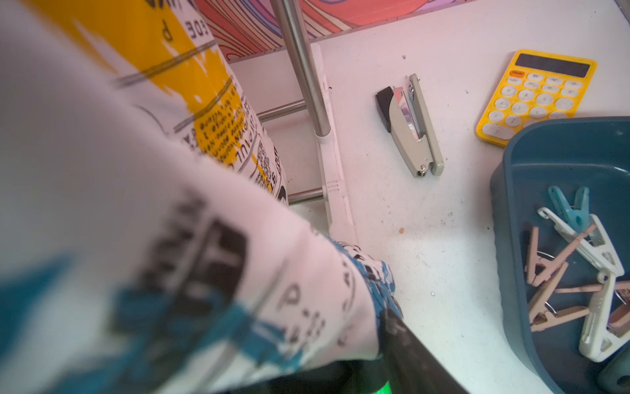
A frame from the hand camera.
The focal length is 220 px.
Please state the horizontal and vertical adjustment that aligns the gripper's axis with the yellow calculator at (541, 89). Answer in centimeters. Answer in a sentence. Aligning the claw with the yellow calculator at (541, 89) in the end effector's frame takes 31.3 cm to the right and 7.6 cm up.
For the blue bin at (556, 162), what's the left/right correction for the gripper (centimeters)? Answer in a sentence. Relative to the jaws, the side-to-side position of the blue bin at (556, 162) is 30.2 cm to the right.
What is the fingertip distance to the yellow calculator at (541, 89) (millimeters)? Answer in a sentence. From the fingertips, the distance to the yellow calculator at (541, 89) comes to 414 mm.
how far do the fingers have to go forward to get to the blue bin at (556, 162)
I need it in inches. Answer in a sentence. The forward offset of the blue bin at (556, 162) from the gripper's fingertips along the tool axis is 7.7 in.
